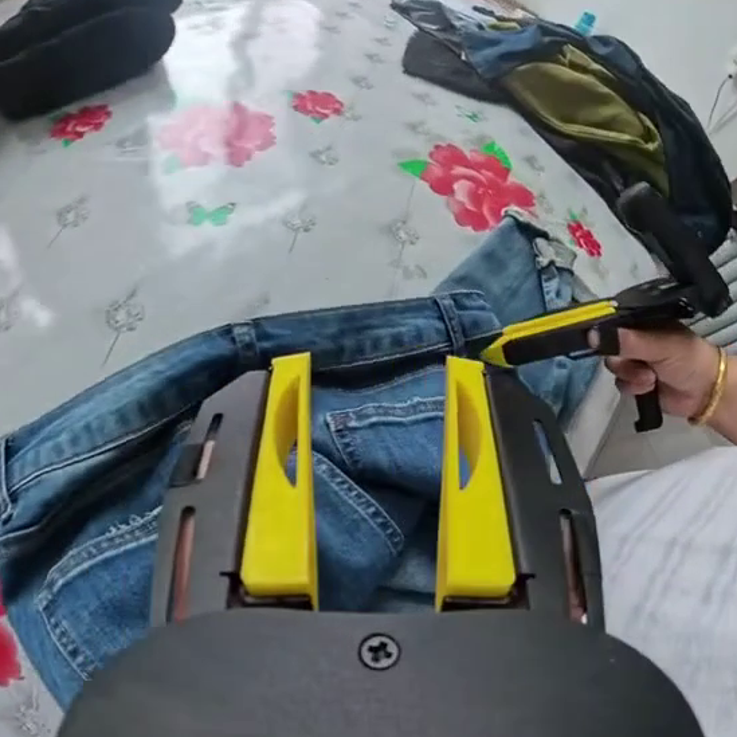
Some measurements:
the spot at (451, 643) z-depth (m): 0.048
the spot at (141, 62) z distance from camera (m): 0.409
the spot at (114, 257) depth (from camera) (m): 0.323
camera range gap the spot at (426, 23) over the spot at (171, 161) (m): 0.420
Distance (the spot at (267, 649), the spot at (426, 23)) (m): 1.302
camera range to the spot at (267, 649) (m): 0.048
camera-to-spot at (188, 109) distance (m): 0.427
